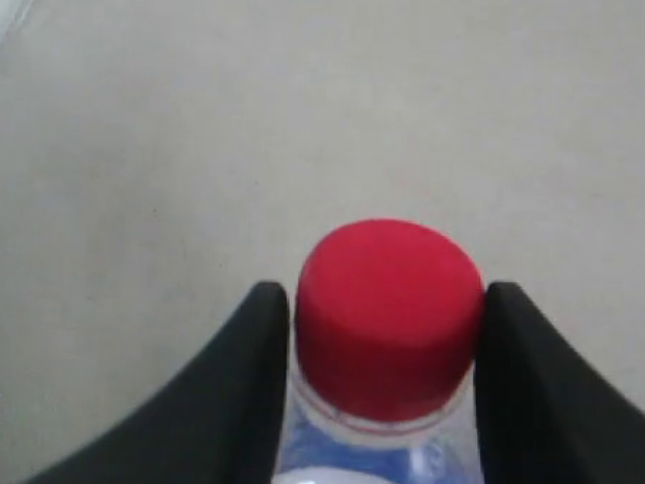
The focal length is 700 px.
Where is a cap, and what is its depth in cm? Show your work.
Position in the image: (390, 294)
Endpoints: (367, 419), (404, 222)
Span in pixels = √((404 − 367)² + (419 − 222)²) = 200 px
Actual span ≈ 3.1 cm
Depth = focal length × actual span ÷ span in pixels = 700 × 3.1 ÷ 200 = 10.8 cm
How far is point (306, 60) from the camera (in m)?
0.47
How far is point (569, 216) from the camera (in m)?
0.30
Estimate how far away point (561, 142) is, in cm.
31.9
